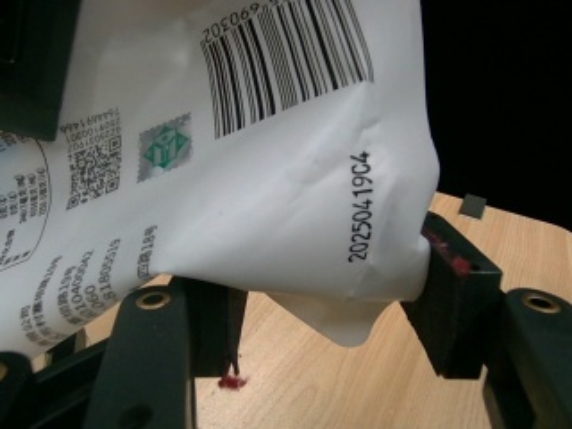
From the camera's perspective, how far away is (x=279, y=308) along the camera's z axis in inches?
9.96

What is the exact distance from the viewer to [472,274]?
69mm

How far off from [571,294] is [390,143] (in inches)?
11.69

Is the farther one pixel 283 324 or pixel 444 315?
pixel 283 324

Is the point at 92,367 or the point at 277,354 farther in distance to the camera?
the point at 277,354

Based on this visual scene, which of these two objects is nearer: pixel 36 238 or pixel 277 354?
pixel 36 238

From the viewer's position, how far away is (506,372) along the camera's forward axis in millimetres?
68

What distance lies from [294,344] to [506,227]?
0.790ft

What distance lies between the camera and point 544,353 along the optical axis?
0.181ft

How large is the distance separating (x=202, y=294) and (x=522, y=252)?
1.079 feet

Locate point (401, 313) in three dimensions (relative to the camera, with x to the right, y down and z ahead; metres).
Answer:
(0.076, 0.065, 0.256)

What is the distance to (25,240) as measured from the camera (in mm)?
79

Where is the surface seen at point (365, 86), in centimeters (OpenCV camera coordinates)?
(1.3, -2.1, 6.5)

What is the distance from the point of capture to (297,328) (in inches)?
9.44

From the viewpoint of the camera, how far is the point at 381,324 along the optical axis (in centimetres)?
24.7

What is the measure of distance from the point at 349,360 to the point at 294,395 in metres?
0.040

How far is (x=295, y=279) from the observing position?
6.9cm
